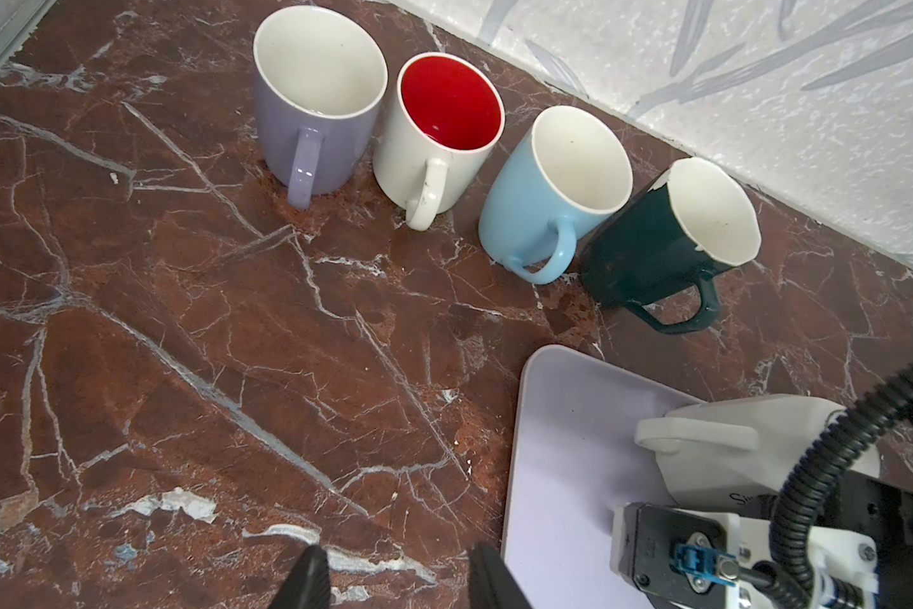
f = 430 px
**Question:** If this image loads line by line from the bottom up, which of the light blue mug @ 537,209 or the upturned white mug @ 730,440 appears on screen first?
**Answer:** the upturned white mug

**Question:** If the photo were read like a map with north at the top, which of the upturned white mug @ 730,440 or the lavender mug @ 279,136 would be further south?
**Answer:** the upturned white mug

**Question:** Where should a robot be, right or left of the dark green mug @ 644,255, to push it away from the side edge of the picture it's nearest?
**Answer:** right

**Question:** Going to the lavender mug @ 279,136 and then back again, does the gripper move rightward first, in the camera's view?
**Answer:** no

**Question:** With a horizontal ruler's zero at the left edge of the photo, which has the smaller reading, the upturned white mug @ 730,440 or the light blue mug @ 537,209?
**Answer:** the light blue mug

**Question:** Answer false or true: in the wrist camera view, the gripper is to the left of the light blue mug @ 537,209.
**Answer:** true

